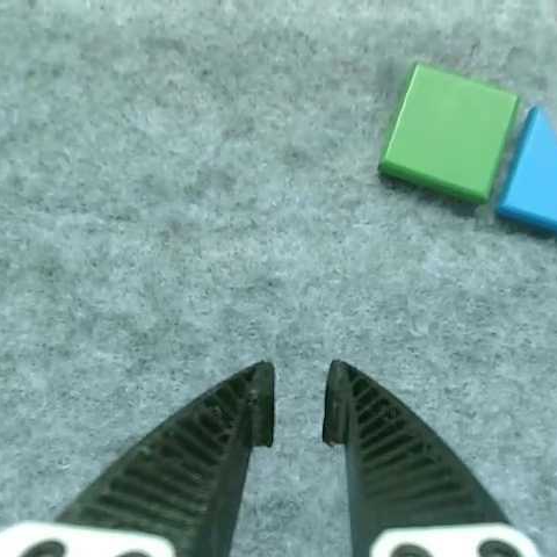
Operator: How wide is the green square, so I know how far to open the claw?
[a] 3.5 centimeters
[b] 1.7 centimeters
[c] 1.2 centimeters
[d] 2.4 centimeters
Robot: a
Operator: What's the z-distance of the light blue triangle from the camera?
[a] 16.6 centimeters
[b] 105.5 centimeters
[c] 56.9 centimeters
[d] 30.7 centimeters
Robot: a
